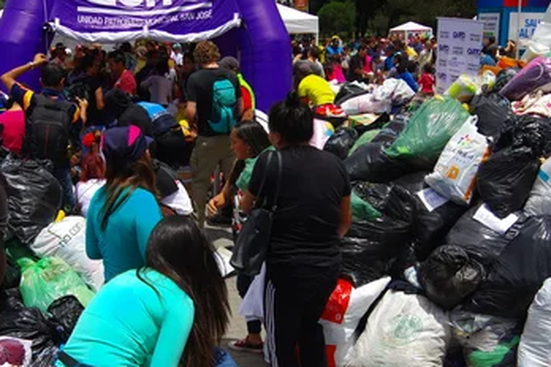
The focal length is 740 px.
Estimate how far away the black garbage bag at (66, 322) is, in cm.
442.2
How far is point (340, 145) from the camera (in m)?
6.53
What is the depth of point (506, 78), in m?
6.74
